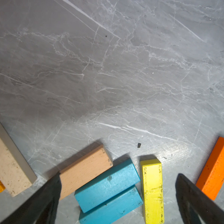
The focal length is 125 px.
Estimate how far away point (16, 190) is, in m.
0.16
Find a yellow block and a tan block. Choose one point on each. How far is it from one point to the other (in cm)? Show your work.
Yellow block: pixel (151, 189), depth ≈ 18.3 cm
Tan block: pixel (85, 168), depth ≈ 16.8 cm
Difference across the image ≈ 9.9 cm
Depth difference = 18.3 − 16.8 = 1.5 cm
Distance = √(difference across the image² + depth difference²) = √(9.9² + 1.5²) = 10.0 cm
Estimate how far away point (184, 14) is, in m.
0.18
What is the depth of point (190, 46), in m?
0.19
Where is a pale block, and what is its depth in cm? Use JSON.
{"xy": [0, 157], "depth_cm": 15.5}
